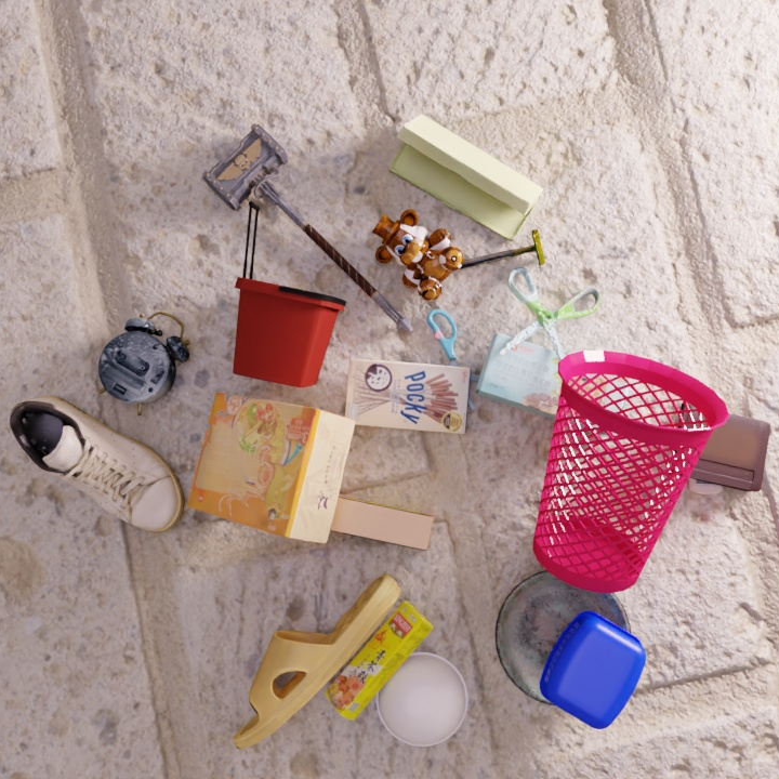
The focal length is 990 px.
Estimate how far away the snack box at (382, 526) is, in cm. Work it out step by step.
Edges: (334, 513), (431, 533)
Physical size across the line of sight ≈ 11.7 cm
Size in pixels = √((431 − 334)² + (533 − 513)²) = 99 px
Distance = focal length × physical size ÷ size in pixels = 990 × 11.7 ÷ 99 = 117.0 cm
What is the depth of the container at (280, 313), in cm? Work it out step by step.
Edges: (259, 208), (234, 355)
Physical size across the line of sight ≈ 17.8 cm
Size in pixels = √((259 − 234)² + (355 − 208)²) = 149 px
Distance = focal length × physical size ÷ size in pixels = 990 × 17.8 ÷ 149 = 118.3 cm
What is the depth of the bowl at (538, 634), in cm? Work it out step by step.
Edges: (514, 684), (614, 594)
Physical size across the line of sight ≈ 15.9 cm
Size in pixels = √((614 − 514)² + (684 − 594)²) = 135 px
Distance = focal length × physical size ÷ size in pixels = 990 × 15.9 ÷ 135 = 116.6 cm
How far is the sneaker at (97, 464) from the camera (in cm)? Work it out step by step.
Edges: (12, 410), (182, 511)
Physical size across the line of sight ≈ 23.7 cm
Size in pixels = √((182 − 12)² + (511 − 410)²) = 198 px
Distance = focal length × physical size ÷ size in pixels = 990 × 23.7 ÷ 198 = 118.5 cm
